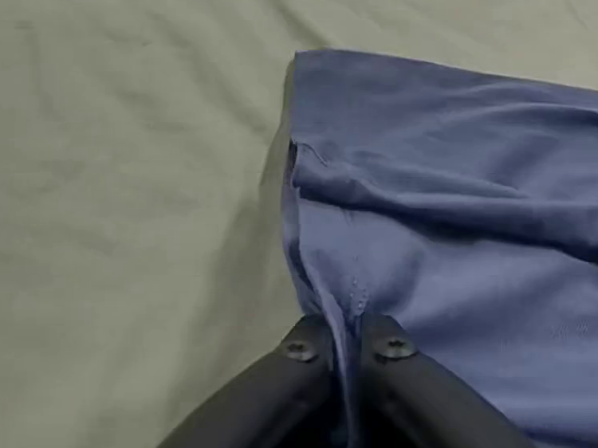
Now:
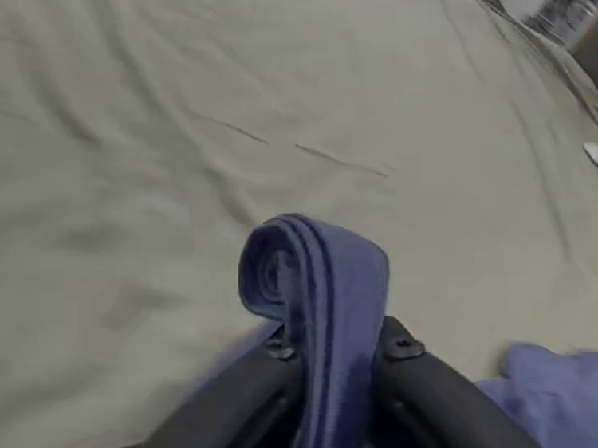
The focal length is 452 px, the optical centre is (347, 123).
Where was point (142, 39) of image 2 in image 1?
[321, 13]
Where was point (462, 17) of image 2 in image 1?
out of view
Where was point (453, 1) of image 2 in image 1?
out of view
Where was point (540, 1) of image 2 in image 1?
out of view
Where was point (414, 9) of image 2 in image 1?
out of view
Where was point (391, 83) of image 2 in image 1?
out of view
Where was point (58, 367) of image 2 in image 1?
out of view
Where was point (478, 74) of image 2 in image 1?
out of view
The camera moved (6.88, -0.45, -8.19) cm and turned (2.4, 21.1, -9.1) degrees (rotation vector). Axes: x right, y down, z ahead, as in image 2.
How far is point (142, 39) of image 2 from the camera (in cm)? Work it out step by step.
In image 1: (321, 13)
Lens distortion: too large to triangulate
Estimated depth ≈ 42.6 cm
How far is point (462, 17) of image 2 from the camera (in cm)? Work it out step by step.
In image 1: out of view, so can't triangulate
Estimated depth ≈ 102.7 cm
